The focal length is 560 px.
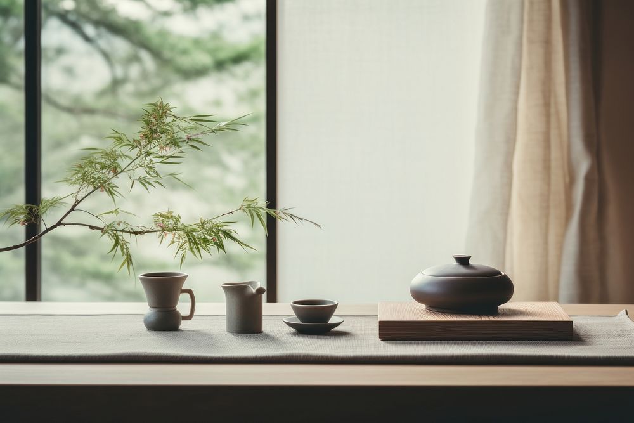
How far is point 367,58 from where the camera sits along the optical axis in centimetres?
241

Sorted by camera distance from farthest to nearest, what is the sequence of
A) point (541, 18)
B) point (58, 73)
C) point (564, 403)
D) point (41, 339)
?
point (58, 73)
point (541, 18)
point (41, 339)
point (564, 403)

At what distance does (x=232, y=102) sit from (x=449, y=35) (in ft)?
7.63

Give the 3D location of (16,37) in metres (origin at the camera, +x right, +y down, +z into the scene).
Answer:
(-2.33, -1.34, 4.31)

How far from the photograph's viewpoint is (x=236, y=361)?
3.30 feet

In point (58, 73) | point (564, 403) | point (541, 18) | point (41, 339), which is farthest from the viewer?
point (58, 73)

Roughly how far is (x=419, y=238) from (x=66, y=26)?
334 centimetres

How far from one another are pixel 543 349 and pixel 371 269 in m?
1.39

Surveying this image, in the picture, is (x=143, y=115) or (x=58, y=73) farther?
(x=58, y=73)

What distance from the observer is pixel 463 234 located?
7.98 feet

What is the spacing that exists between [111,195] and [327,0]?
1489 millimetres

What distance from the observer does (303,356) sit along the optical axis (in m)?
1.02

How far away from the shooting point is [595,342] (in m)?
1.13

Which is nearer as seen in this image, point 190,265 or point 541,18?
point 541,18

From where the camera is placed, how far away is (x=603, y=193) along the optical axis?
89.1 inches

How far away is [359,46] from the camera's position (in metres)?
2.40

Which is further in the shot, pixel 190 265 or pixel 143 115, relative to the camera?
pixel 190 265

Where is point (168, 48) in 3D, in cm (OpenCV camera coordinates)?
(-118, -129, 442)

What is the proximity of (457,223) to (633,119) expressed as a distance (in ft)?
2.69

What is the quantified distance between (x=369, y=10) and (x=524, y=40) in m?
0.65

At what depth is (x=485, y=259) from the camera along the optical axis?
7.31ft

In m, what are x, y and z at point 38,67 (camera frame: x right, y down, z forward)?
(-1.23, -0.64, 2.47)

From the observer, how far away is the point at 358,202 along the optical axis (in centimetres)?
242
